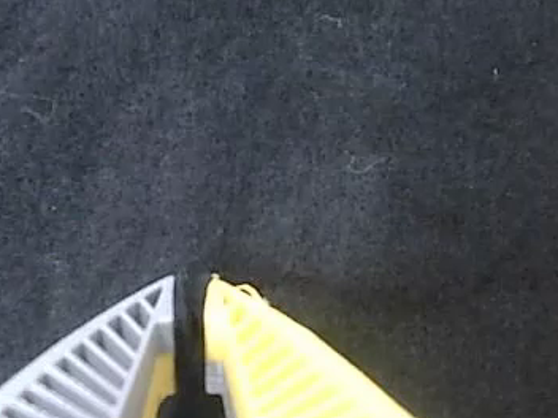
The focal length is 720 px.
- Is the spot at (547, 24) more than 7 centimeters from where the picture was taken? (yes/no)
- Yes
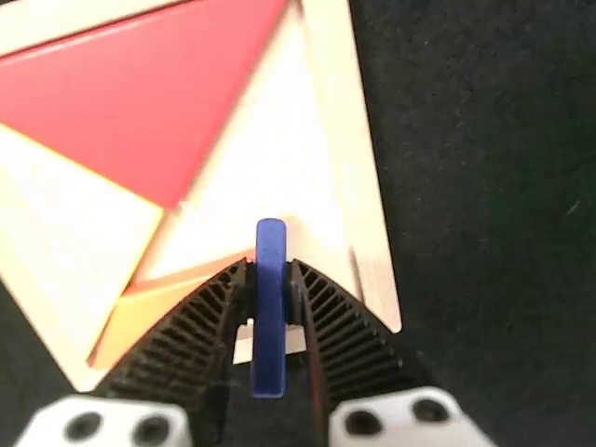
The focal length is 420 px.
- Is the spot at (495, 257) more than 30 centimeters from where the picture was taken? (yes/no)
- No
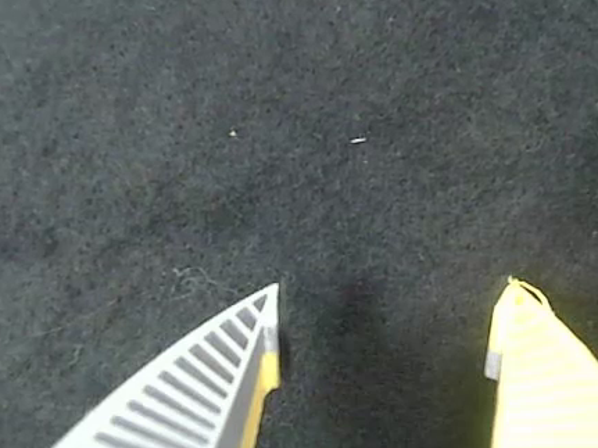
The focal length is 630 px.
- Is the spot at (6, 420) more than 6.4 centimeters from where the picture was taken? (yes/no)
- Yes
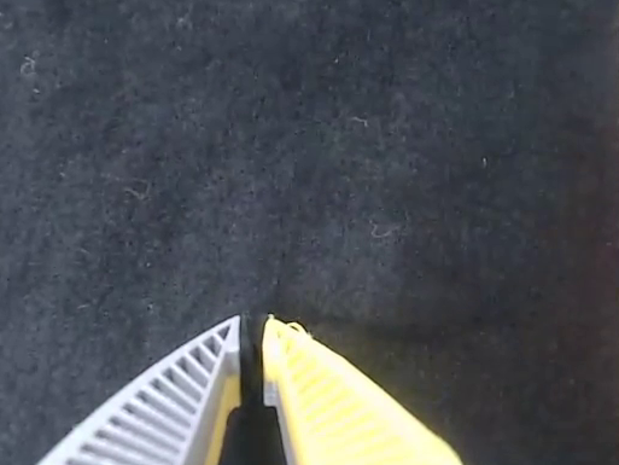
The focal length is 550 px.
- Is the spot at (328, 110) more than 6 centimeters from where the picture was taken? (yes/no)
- Yes
